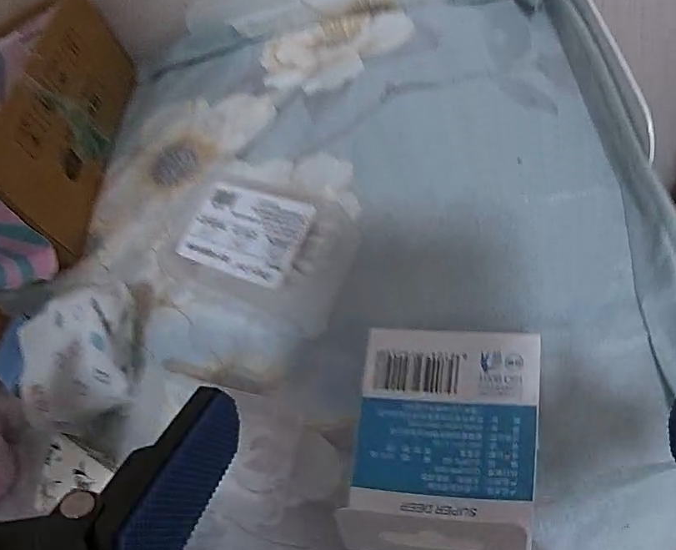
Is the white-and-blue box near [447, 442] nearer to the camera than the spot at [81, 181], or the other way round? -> the white-and-blue box near [447, 442]
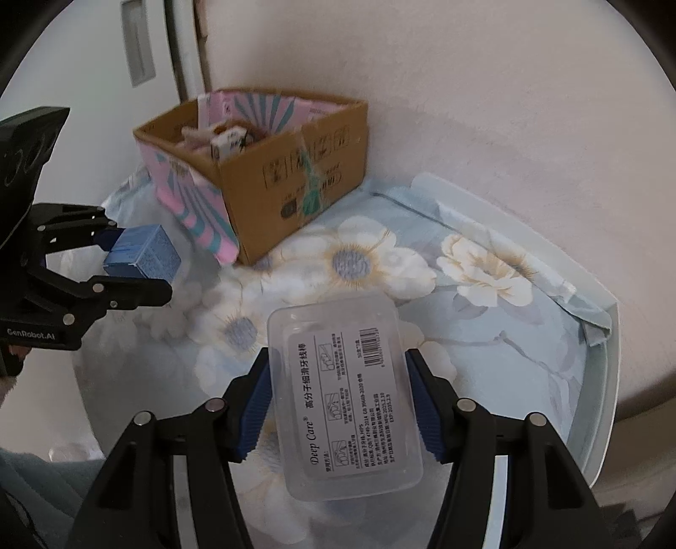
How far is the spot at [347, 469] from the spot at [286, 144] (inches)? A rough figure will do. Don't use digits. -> seven inches
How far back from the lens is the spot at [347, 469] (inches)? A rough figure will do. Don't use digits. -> three inches
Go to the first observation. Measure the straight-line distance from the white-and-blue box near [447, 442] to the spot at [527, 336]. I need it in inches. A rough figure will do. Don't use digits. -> two inches
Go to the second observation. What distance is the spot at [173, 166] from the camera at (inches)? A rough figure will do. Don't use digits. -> seven inches
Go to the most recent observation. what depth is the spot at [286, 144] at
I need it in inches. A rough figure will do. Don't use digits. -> six inches
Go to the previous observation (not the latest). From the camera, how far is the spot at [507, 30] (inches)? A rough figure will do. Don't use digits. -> ten inches
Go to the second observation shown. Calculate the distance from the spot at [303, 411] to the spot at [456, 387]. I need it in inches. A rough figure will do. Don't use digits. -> four inches
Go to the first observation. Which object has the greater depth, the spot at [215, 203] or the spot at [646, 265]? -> the spot at [215, 203]
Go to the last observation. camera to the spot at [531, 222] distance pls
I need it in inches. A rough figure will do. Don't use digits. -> seven inches
